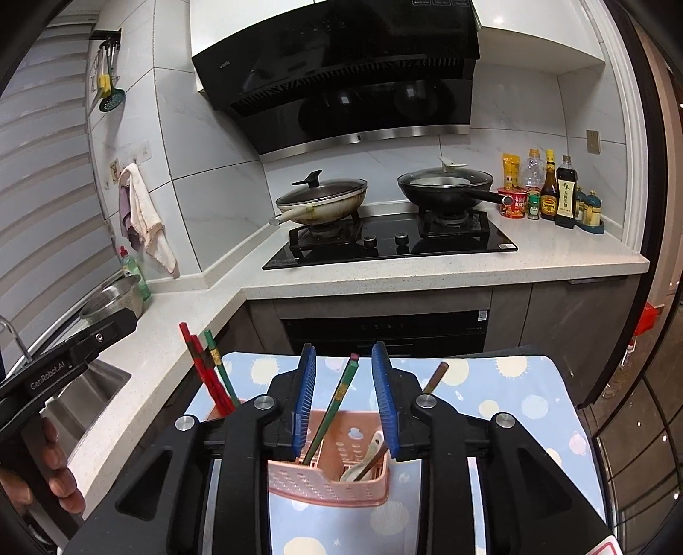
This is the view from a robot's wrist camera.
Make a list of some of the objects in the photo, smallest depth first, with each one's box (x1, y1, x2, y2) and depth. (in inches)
1. brown chopstick: [354, 361, 449, 481]; 7.4 in
2. green chopstick: [302, 353, 359, 465]; 7.9 in
3. green chopstick: [204, 330, 240, 407]; 9.7 in
4. red chopstick: [179, 322, 234, 417]; 9.9 in
5. pink plastic basket: [269, 410, 389, 507]; 10.0 in
6. white spoon: [340, 430, 384, 482]; 10.1 in
7. white towel: [120, 163, 177, 273]; 24.5 in
8. black wok: [398, 159, 513, 216]; 25.9 in
9. dark glass bottle: [540, 149, 559, 220]; 28.8 in
10. green dish soap bottle: [120, 246, 151, 300]; 29.1 in
11. black gas stove: [263, 210, 518, 269]; 34.0 in

